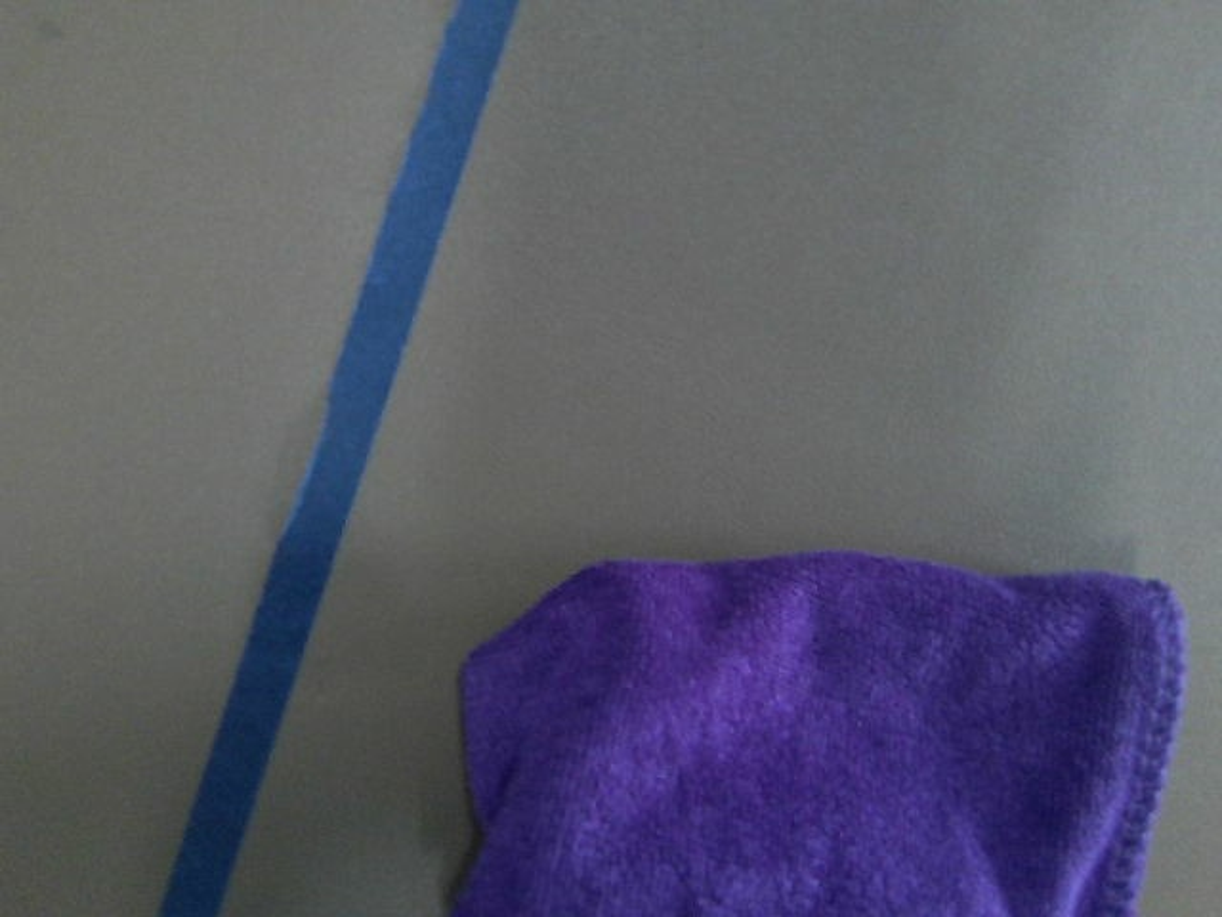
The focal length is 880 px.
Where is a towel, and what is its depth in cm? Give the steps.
Pixel: (842, 734)
Endpoints: (466, 734), (1171, 734)
Span in the image = 1171 - 466 = 705 px
Real span ≈ 12.4 cm
Depth = focal length · real span / span in the image = 880 · 12.4 / 705 = 15.5 cm
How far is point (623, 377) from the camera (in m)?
0.163
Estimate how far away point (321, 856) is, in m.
0.167
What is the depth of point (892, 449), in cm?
17.2
